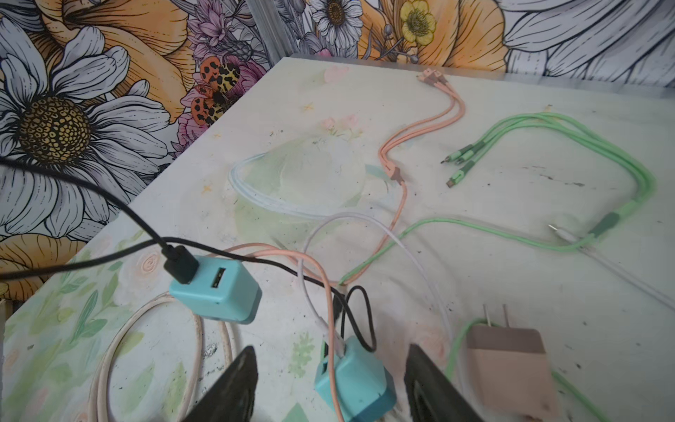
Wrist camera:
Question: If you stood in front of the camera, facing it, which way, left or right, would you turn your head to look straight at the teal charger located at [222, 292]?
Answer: right

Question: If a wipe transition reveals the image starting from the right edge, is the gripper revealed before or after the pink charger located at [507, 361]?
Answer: after

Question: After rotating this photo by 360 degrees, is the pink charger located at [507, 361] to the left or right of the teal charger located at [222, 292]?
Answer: right

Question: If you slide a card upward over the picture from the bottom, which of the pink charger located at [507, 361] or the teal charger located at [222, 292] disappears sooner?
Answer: the pink charger

